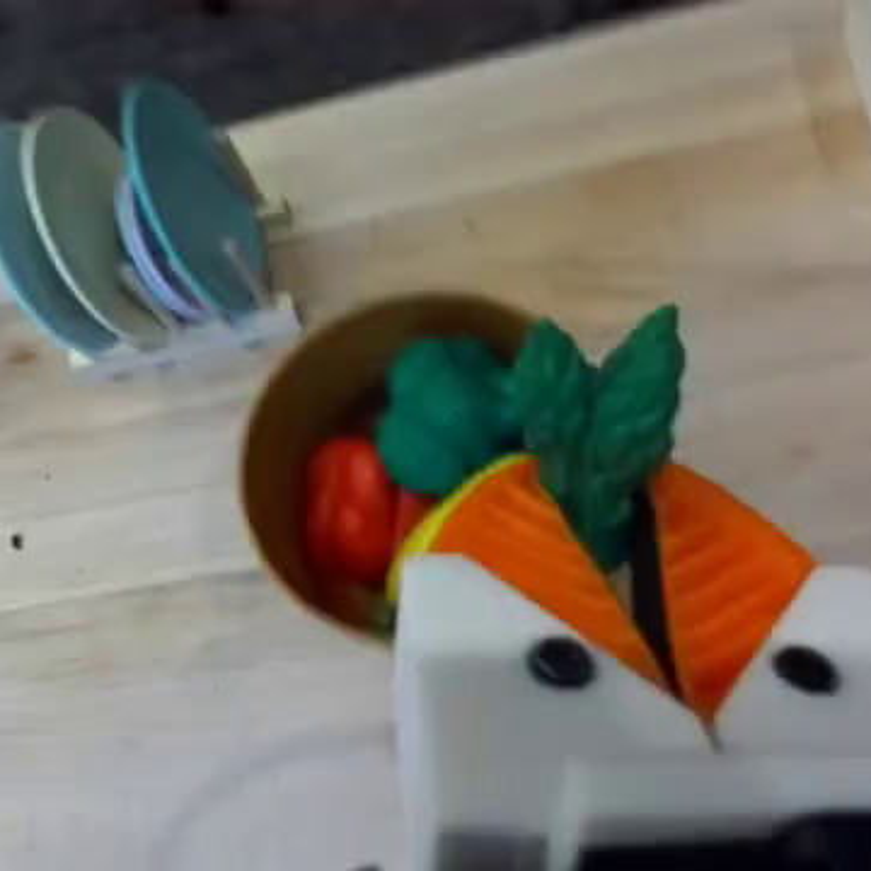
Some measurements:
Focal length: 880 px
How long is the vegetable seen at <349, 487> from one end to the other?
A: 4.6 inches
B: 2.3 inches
B: 2.3 inches

